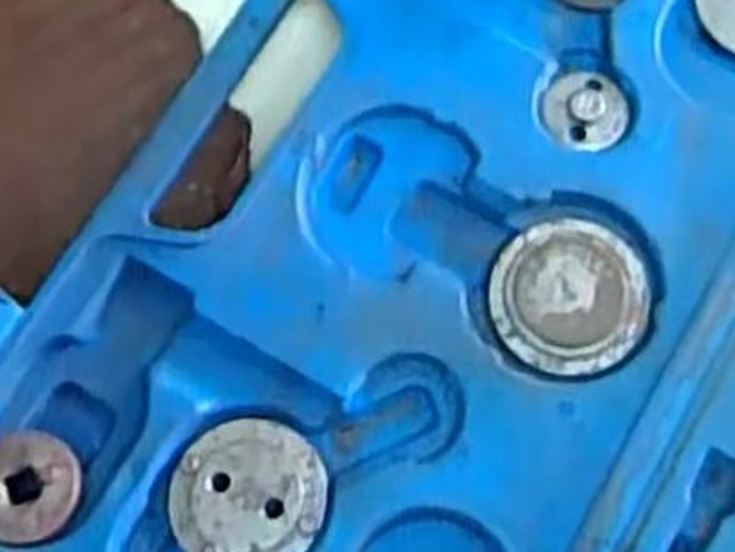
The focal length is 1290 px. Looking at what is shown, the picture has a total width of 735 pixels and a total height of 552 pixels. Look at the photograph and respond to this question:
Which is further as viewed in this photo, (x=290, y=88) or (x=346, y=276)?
(x=290, y=88)

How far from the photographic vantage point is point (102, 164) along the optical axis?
0.48m

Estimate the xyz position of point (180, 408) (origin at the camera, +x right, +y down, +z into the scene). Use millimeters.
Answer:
(-60, 43, 425)

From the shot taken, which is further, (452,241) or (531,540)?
(452,241)

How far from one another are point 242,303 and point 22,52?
145 mm

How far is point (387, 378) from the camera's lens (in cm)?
42.9

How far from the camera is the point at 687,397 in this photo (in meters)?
0.41

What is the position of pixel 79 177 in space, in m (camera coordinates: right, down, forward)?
(-0.105, -0.036, 0.480)

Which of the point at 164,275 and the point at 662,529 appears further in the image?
the point at 164,275

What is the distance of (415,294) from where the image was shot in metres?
0.43

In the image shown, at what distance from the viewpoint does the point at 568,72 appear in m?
0.45

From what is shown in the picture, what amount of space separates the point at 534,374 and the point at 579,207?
0.06 m

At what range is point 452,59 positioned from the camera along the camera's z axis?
0.45m

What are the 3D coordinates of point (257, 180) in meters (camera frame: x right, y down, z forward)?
(-0.037, -0.032, 0.440)

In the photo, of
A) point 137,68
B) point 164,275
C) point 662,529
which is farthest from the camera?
point 137,68

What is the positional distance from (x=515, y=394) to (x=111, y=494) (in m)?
0.13

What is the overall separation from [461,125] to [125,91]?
0.426 feet

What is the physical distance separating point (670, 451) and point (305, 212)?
145mm

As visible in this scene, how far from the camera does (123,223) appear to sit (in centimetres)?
44.1

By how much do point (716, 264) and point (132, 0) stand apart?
0.786 ft

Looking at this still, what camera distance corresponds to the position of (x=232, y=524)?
0.41 metres

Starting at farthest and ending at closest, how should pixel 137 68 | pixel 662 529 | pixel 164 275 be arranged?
pixel 137 68
pixel 164 275
pixel 662 529

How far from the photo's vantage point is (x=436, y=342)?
425 mm
